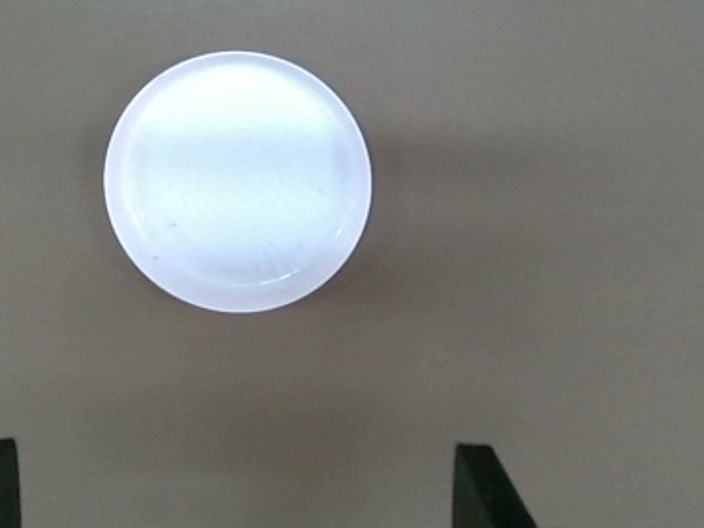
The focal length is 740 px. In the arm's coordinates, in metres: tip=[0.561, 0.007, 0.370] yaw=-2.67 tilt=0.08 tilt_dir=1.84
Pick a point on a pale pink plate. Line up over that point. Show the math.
Pale pink plate: at (238, 178)
Spot straight below the gripper: (279, 176)
Gap right in the image ≈ -0.029 m
Gap up in the image ≈ -0.002 m
Image right, in the arm's axes = (cos(yaw), sin(yaw)) = (cos(-2.67), sin(-2.67)) = (-0.891, -0.454)
Image up, in the arm's axes = (-sin(yaw), cos(yaw)) = (0.454, -0.891)
Move = gap right · image right + gap up · image up = -0.029 · (-0.891, -0.454) + (-0.002) · (0.454, -0.891) = (0.025, 0.015) m
Goal = tip + move = (0.561, 0.007) + (0.025, 0.015) = (0.586, 0.022) m
Distance to move = √(0.025² + 0.015²) = 0.029 m
Lined up before the move (within 0.02 m)? 0.029 ≥ 0.02, so no
